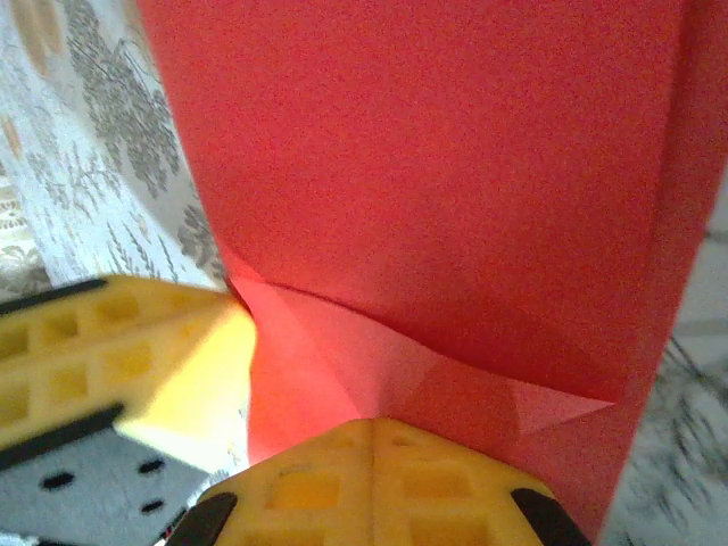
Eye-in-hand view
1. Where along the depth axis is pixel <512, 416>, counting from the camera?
6.7 cm
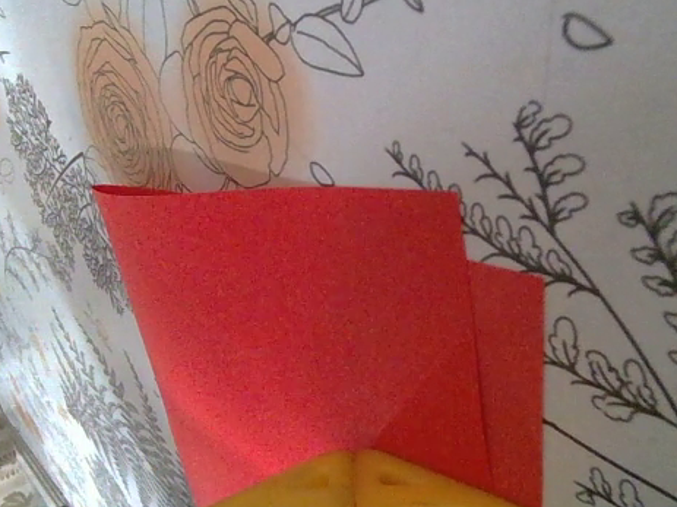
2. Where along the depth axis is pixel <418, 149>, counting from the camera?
6.2 cm
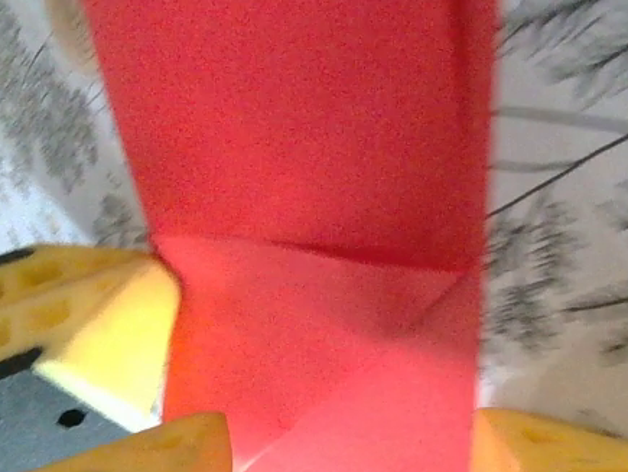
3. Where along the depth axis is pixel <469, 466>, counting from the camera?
9.6 cm
